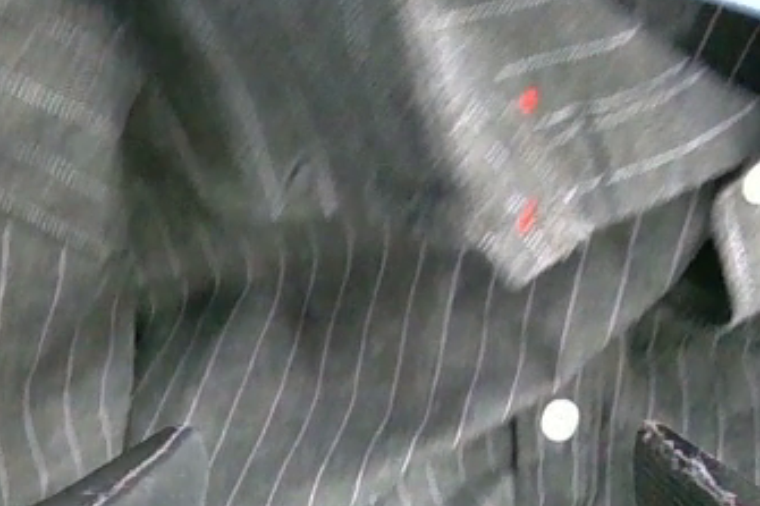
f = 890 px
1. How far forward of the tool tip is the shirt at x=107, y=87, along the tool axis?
6.6 centimetres
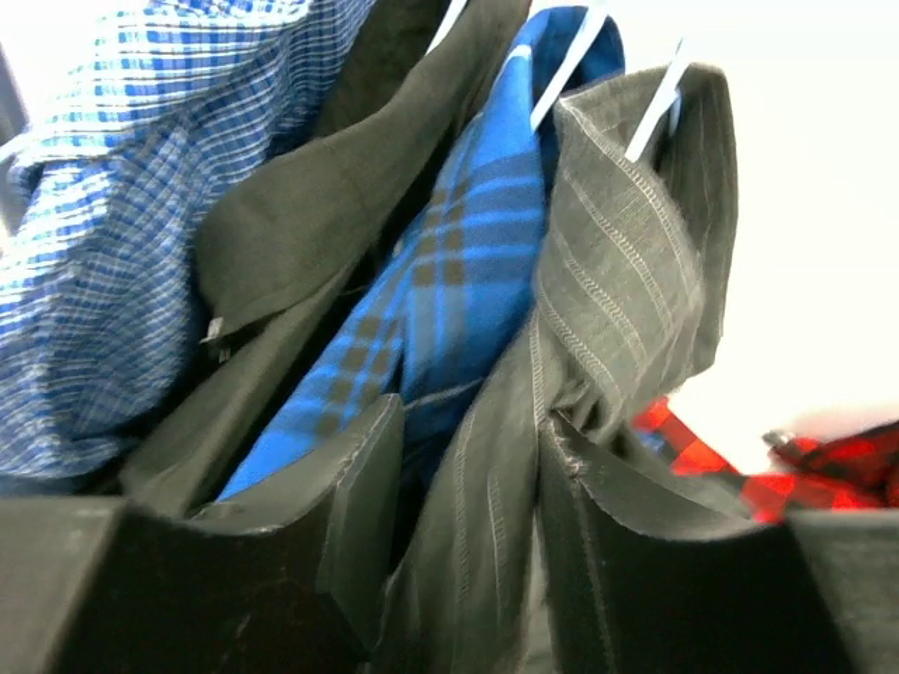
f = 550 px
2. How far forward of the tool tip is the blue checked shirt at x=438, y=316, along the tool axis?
2.5 centimetres
